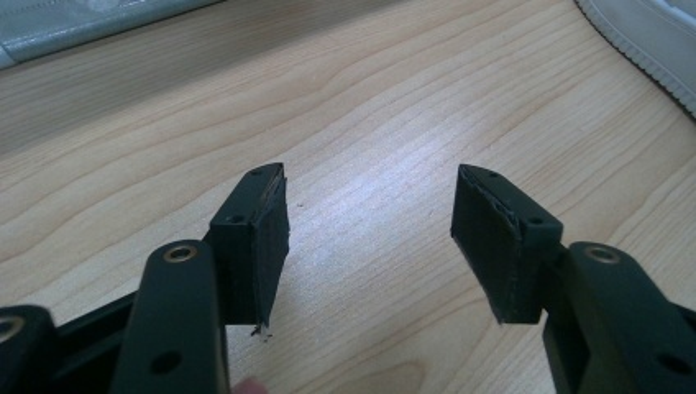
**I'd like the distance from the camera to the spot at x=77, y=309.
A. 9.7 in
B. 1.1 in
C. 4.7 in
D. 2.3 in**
C

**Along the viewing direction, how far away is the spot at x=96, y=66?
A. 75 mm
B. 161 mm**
B

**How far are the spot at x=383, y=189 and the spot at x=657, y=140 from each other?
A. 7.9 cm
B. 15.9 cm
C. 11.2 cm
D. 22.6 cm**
B

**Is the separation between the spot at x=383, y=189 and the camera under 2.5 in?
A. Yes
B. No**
B

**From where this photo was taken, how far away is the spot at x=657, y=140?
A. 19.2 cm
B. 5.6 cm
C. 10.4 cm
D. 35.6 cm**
A

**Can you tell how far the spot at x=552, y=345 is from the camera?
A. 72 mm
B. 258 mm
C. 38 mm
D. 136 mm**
A

